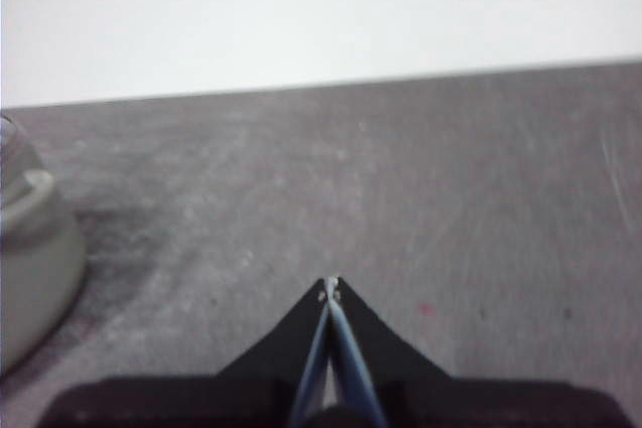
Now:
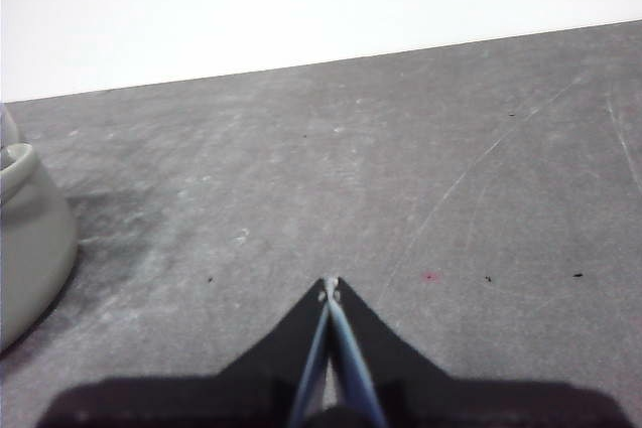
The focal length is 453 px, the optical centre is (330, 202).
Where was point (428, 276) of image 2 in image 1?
[425, 307]
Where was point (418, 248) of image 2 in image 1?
[416, 279]
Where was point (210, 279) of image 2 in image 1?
[213, 302]
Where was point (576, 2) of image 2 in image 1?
[576, 37]
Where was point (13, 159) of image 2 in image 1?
[31, 186]
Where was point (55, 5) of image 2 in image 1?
[67, 16]
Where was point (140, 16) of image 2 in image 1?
[151, 31]
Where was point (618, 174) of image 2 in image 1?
[609, 214]
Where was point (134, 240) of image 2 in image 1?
[140, 258]
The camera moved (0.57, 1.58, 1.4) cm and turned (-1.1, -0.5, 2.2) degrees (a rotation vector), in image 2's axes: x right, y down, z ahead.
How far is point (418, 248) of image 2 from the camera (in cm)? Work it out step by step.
Same point in image 1: (416, 279)
Lens distortion: small
Without the rotation = (416, 279) rotated by (1.1, 0.5, -2.2) degrees = (423, 267)
Disparity in y = 267 − 248 = 19 px
Pixels from centre = 267 − 202 = 65 px
Depth = (focal length × move down − pixels from centre × move ahead) / disparity = (453 × 1.58 − 65 × 1.4) / 19 = (715.74 − 91) / 19 = 624.74 / 19 = 32.9 cm
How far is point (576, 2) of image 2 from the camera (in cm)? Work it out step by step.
Same point in image 1: (576, 37)
Lens distortion: small
Without the rotation = (576, 37) rotated by (1.1, 0.5, -2.2) degrees = (576, 17)
Disparity in y = 17 − 2 = 15 px
Pixels from centre = 17 − 202 = -185 px
Depth = (focal length × move down − pixels from centre × move ahead) / disparity = (453 × 1.58 − (-185) × 1.4) / 15 = (715.74 − (-259)) / 15 = 974.74 / 15 = 65.0 cm
